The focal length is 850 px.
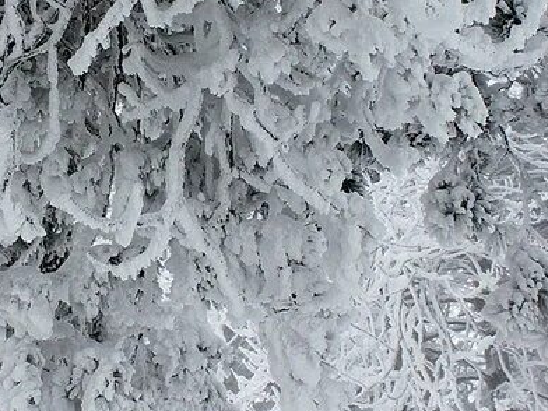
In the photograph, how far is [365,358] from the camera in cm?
1178

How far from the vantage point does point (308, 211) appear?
302 centimetres

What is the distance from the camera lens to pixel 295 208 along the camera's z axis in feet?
9.93

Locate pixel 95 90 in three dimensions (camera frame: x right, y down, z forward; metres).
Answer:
(-0.62, -0.40, 2.93)

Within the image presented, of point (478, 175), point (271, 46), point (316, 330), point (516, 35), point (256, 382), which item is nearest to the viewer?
point (516, 35)

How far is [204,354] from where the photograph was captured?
335 cm

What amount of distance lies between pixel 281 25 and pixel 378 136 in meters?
0.69

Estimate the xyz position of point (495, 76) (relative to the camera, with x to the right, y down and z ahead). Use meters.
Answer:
(0.91, -0.55, 3.82)

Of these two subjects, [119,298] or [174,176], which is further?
[119,298]

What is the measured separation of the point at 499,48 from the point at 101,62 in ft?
4.60

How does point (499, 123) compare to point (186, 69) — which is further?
point (499, 123)

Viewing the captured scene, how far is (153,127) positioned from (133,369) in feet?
2.91

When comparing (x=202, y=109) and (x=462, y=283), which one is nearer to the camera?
(x=202, y=109)

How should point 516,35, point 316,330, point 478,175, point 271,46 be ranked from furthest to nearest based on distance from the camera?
point 478,175 > point 316,330 > point 271,46 > point 516,35

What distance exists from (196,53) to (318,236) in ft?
2.42

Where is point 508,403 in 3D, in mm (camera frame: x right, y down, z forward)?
(2273, 1966, 9312)

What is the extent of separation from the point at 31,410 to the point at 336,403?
3.32 ft

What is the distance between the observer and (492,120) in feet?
12.0

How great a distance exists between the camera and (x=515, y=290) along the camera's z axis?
11.7 feet

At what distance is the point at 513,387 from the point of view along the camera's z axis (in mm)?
9145

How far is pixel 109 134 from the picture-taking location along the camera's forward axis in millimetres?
2896

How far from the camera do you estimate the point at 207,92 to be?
2.82 meters

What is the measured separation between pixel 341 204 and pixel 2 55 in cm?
120
